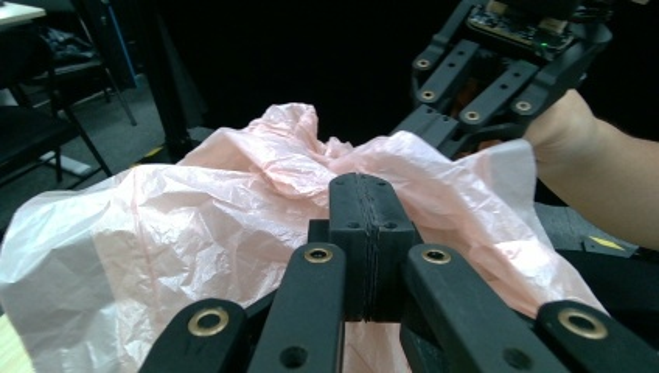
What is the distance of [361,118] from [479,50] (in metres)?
1.202

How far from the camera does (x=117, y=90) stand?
2.103m

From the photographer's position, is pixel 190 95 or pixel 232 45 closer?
pixel 232 45

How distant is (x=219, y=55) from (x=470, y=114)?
58.70 inches

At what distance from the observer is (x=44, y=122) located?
1.271 meters

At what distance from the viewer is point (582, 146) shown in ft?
0.783

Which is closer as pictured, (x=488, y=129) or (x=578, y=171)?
(x=488, y=129)

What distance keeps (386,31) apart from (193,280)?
3.727 feet

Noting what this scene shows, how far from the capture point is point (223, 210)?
0.446ft

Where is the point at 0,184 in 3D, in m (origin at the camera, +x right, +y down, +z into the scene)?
(-1.544, -0.012, 1.575)

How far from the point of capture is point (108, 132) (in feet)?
6.562

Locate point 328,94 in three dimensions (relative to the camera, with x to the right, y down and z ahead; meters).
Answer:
(-0.002, -0.369, 1.343)

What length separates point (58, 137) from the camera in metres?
1.231

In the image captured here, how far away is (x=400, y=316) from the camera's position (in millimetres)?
84

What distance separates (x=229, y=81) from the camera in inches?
59.54

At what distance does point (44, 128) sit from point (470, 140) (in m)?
1.563

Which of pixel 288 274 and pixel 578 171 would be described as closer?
pixel 288 274
